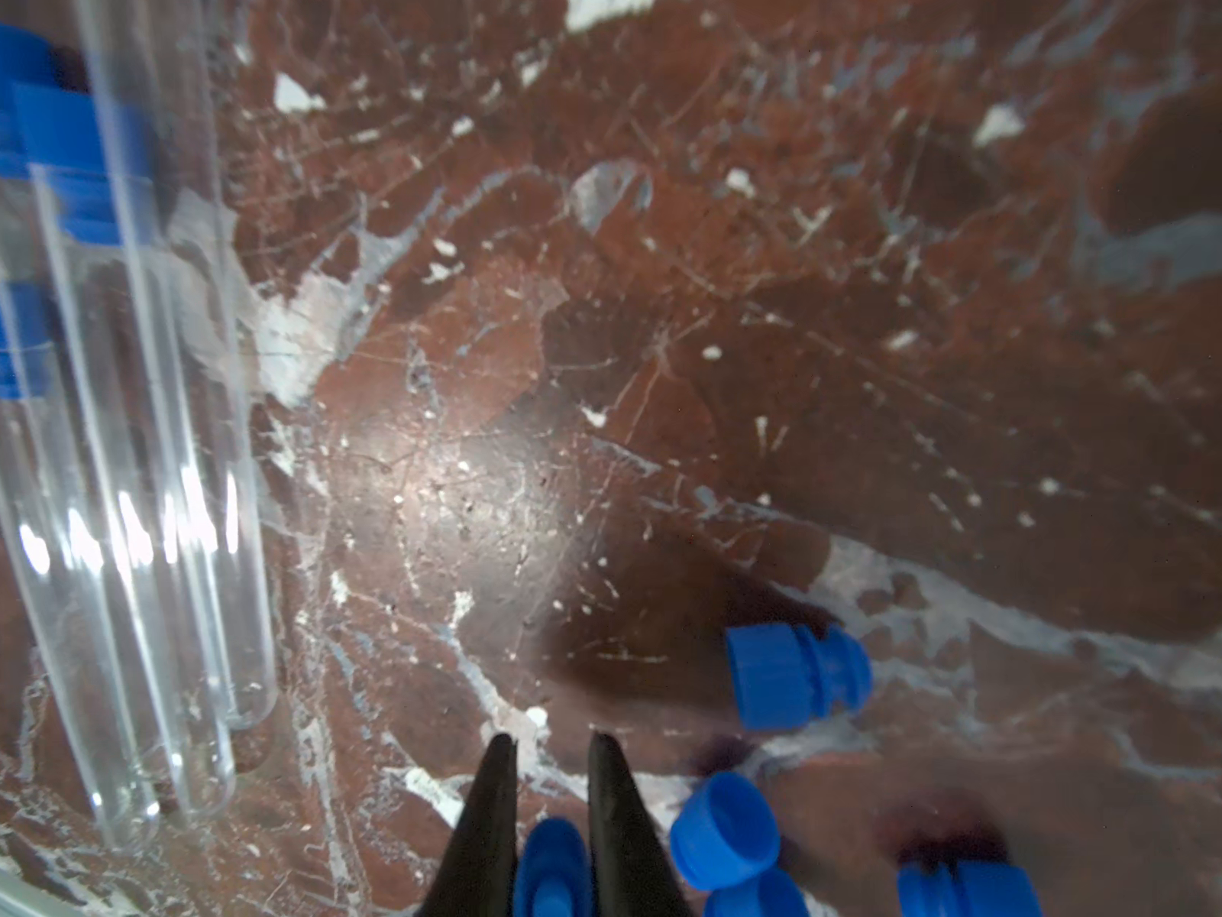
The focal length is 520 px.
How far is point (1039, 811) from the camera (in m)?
0.093
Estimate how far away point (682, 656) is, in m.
0.100
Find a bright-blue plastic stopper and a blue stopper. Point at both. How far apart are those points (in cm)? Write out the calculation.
Bright-blue plastic stopper: at (803, 673), depth ≈ 8.0 cm
Blue stopper: at (726, 832), depth ≈ 9.6 cm
Difference in the image plane ≈ 3.4 cm
Depth difference = 9.6 - 8.0 = 1.6 cm
Total distance = sqrt(difference in the image plane^2 + depth difference^2) = sqrt(3.4^2 + 1.6^2) = 3.8 cm
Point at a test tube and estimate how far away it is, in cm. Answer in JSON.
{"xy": [33, 399], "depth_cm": 11.6}
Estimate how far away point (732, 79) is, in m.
0.068
